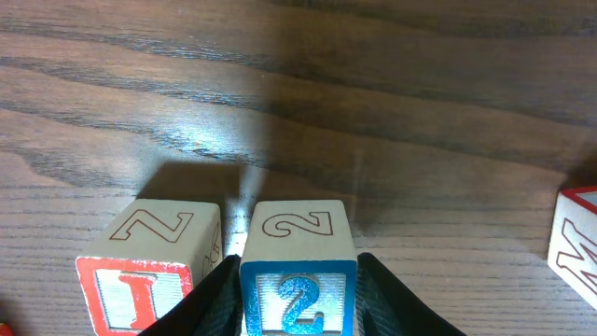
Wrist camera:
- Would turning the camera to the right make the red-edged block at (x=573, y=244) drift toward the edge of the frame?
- No
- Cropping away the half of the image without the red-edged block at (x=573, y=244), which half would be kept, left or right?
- Right
